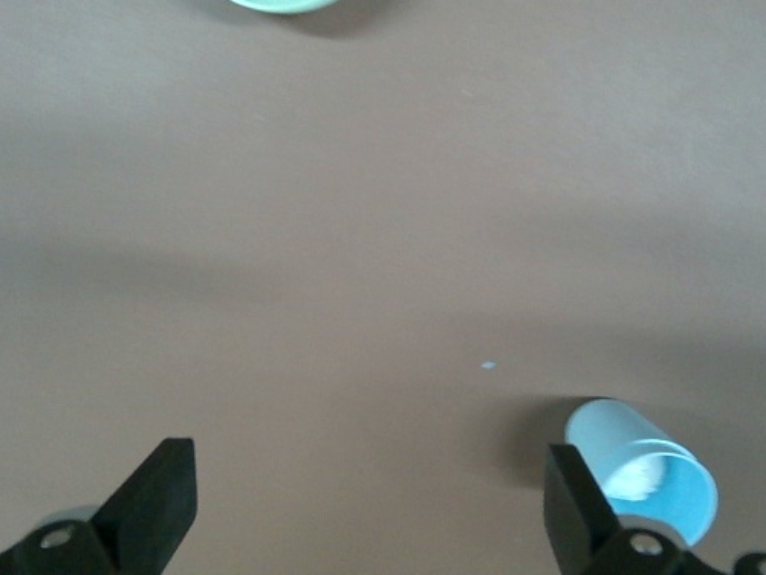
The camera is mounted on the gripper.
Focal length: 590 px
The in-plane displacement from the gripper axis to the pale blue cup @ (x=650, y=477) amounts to 0.184 metres right and 0.123 metres down.
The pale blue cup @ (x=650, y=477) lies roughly 0.335 metres from the fingertips.
